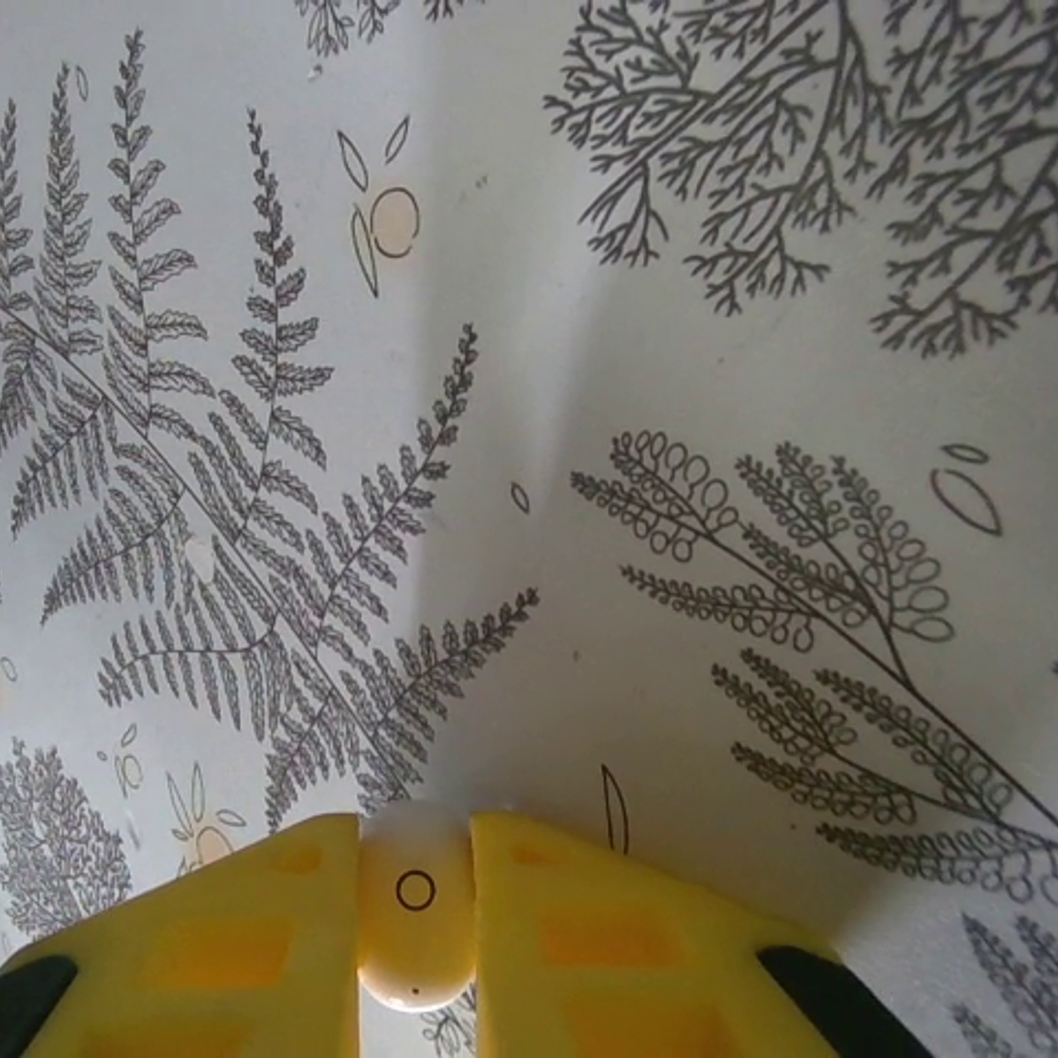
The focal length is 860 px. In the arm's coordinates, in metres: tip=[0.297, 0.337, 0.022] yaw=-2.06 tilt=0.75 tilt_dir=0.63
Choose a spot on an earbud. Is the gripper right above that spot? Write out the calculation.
Earbud: at (417, 937)
Spot straight below the gripper: (414, 856)
Offset right in the picture: about 0.003 m
Offset up in the picture: about -0.006 m
Picture right, in the arm's axes = (cos(yaw), sin(yaw)) = (cos(-2.06), sin(-2.06)) = (-0.470, -0.883)
Picture up, in the arm's axes = (-sin(yaw), cos(yaw)) = (0.883, -0.470)
Move = offset right * picture right + offset up * picture up = 0.003 * (-0.470, -0.883) + (-0.006) * (0.883, -0.470) = (-0.007, 0.000) m
Target = tip + move = (0.297, 0.337) + (-0.007, 0.000) = (0.290, 0.337) m
Length of the move = sqrt((-0.007)^2 + 0.000^2) = 0.007 m
Lined up (within 0.02 m)? 0.007 < 0.02, so yes
